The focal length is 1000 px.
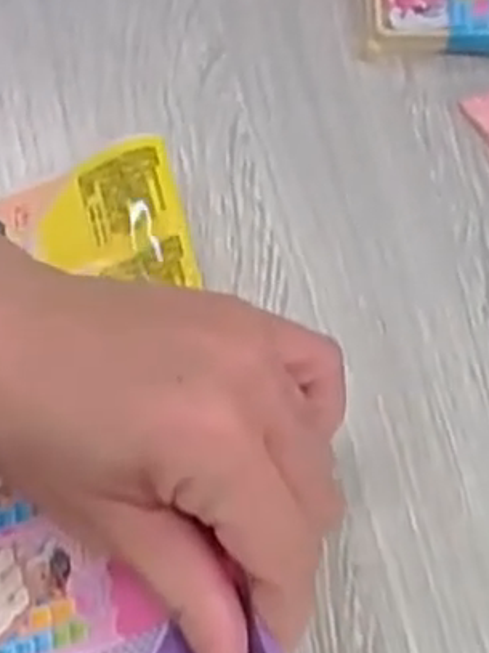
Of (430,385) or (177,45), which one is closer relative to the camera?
(430,385)

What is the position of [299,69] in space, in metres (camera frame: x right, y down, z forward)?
(0.023, -0.106, 0.405)

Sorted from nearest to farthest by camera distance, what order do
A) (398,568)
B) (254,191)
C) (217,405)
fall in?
(217,405) < (398,568) < (254,191)

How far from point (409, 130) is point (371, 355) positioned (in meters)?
0.099

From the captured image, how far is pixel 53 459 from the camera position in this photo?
10.21 inches

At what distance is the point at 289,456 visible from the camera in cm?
26.4

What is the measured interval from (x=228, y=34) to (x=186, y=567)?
9.31 inches

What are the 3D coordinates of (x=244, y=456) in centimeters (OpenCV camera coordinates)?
(0.0, 3.1, 24.6)

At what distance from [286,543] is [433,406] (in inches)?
4.79

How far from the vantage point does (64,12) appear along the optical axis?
1.388 feet

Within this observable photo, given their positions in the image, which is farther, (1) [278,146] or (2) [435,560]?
(1) [278,146]

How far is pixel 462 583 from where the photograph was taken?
33.7cm

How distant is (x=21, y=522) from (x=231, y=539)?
0.102m

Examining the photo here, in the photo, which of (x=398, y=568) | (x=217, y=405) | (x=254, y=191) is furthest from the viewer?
(x=254, y=191)

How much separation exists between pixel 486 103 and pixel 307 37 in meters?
0.079

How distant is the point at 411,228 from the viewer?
381 millimetres

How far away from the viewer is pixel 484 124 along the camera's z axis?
0.402 m

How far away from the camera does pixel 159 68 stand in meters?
0.408

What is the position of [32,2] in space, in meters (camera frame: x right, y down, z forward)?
(-0.094, -0.143, 0.426)

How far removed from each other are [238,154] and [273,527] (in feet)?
0.608

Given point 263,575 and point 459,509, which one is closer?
point 263,575

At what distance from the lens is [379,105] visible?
0.402 meters

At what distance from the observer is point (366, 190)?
15.27 inches
